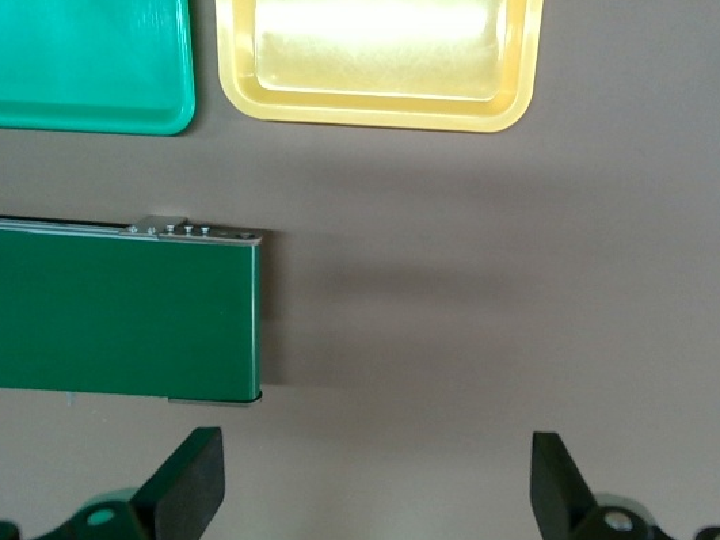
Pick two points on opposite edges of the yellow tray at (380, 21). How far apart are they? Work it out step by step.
Actual size ≈ 26.7 cm
Edges: (217, 29), (540, 29)
Apparent size = 540 − 217 = 323 px
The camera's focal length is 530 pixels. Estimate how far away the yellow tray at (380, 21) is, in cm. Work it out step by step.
Distance = focal length × actual size / apparent size = 530 × 26.7 / 323 = 43.8 cm
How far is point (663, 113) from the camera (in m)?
0.482
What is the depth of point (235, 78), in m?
0.441
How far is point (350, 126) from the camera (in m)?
0.478
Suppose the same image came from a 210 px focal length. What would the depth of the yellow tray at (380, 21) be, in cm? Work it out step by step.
Distance = focal length × actual size / apparent size = 210 × 26.7 / 323 = 17.4 cm
